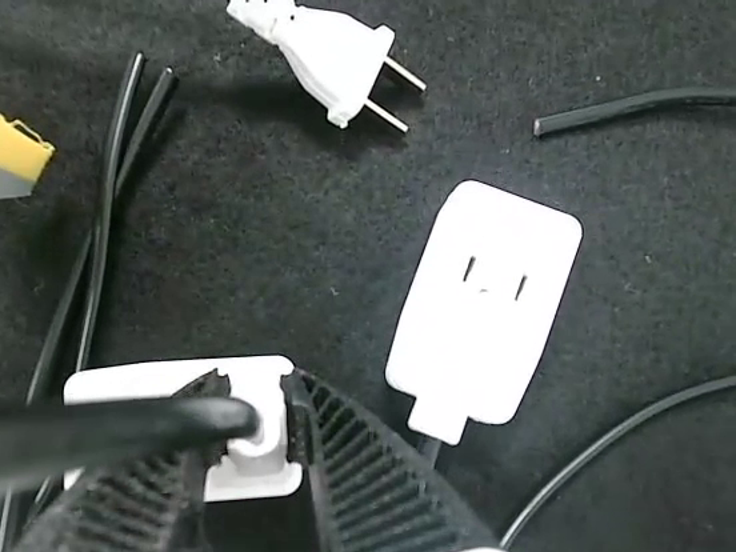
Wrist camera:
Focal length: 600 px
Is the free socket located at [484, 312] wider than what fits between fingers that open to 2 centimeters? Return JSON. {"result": true}
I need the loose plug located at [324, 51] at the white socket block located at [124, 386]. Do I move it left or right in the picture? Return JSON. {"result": "left"}
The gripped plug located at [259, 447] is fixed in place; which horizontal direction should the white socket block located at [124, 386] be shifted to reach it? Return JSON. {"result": "right"}
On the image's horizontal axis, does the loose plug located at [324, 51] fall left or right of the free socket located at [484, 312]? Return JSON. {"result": "left"}
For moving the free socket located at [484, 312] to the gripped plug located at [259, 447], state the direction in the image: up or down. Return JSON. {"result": "down"}
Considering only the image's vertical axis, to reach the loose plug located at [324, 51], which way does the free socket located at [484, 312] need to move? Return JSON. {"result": "up"}
